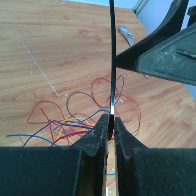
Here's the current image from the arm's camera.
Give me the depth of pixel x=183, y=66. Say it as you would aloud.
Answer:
one hundred twenty-six millimetres
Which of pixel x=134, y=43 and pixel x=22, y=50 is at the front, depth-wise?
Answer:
pixel x=22, y=50
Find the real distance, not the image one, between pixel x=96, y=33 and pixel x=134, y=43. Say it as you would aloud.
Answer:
one hundred seventy-one millimetres
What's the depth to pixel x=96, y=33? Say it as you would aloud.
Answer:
five hundred sixty-eight millimetres
